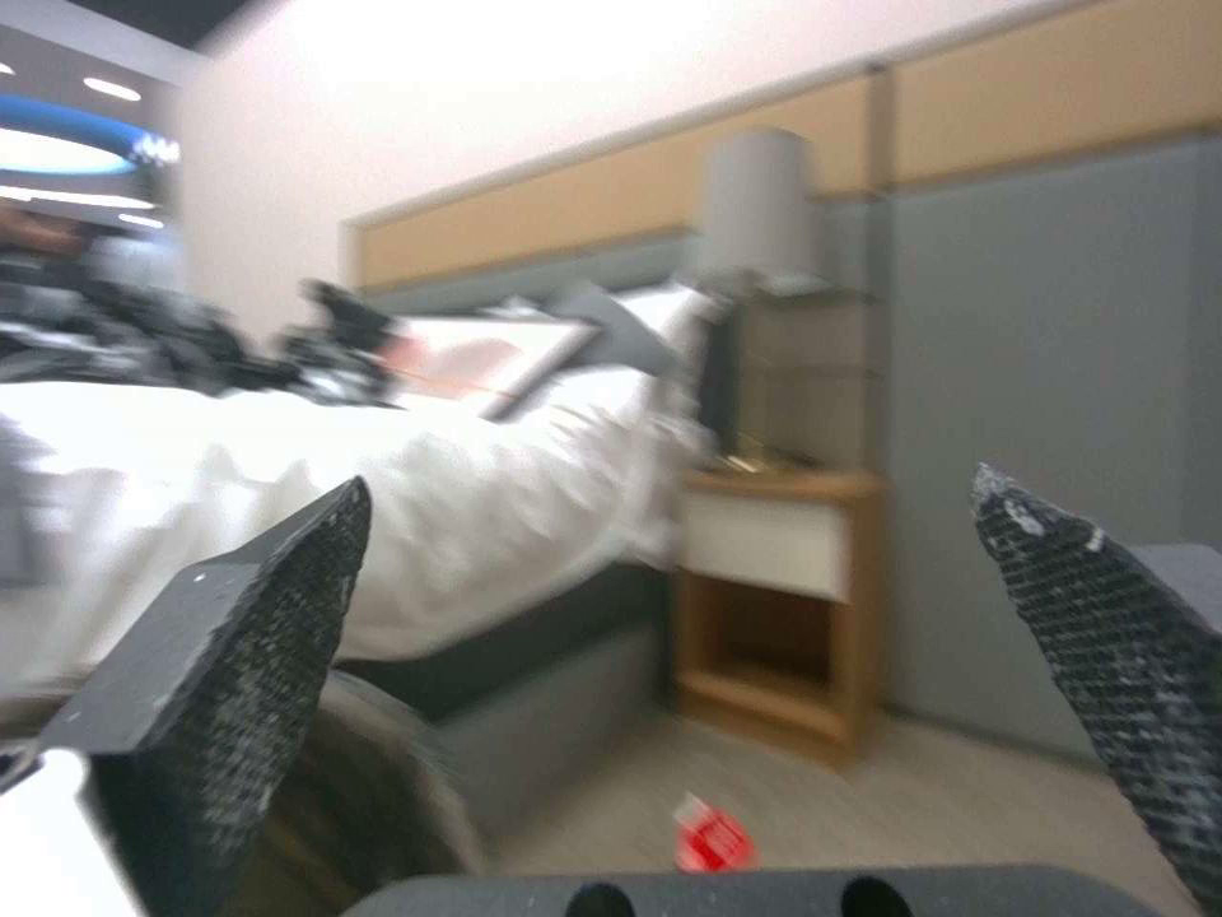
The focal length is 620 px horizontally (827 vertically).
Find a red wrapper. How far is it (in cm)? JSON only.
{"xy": [713, 833], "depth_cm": 96.6}
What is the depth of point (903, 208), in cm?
128.3
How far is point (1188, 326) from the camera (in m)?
1.040
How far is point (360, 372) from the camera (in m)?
1.344
